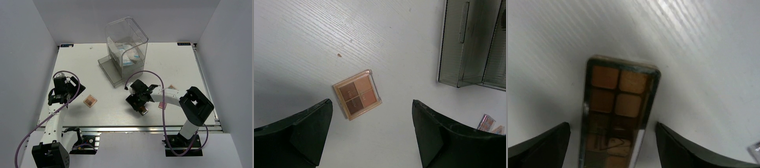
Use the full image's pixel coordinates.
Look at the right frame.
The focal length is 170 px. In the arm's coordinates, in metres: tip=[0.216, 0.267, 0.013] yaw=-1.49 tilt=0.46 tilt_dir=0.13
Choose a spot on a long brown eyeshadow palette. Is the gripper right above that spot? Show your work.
Long brown eyeshadow palette: pixel (619, 87)
Going straight down, the gripper lands at: (612, 126)
Offset right in the image: about 0.006 m
Offset up in the image: about 0.038 m
Image right, in the arm's axes = (cos(yaw), sin(yaw)) = (cos(-1.49), sin(-1.49)) = (0.081, -0.997)
Image up, in the arm's axes = (-sin(yaw), cos(yaw)) = (0.997, 0.081)
Move = offset right * image right + offset up * image up = 0.006 * (0.081, -0.997) + 0.038 * (0.997, 0.081) = (0.038, -0.003) m
New position = tip + move = (0.216, 0.267) + (0.038, -0.003) = (0.254, 0.264) m
Length of the move = sqrt(0.038^2 + (-0.003)^2) = 0.038 m
Lined up (within 0.02 m)? 0.038 >= 0.02, so no
